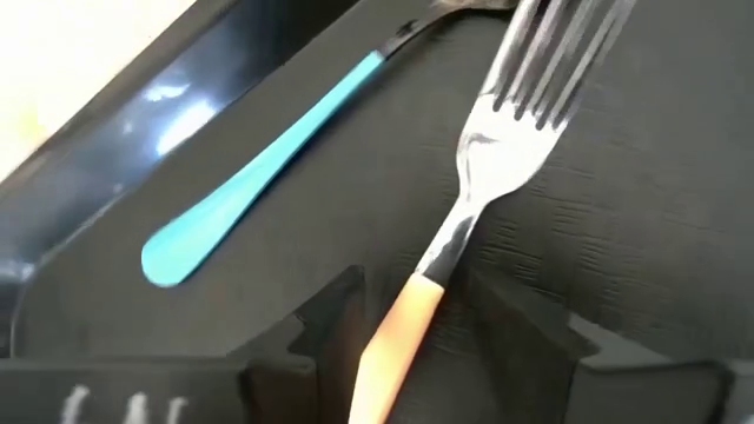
- If I nudge the spoon at (265,171) horizontally to decrease its separation from the gripper, does it move right or left?
- Right
- Which way should a wrist camera swing, left or right, to re-center its view from the fork at (478,201) to the spoon at (265,171)?
- Left
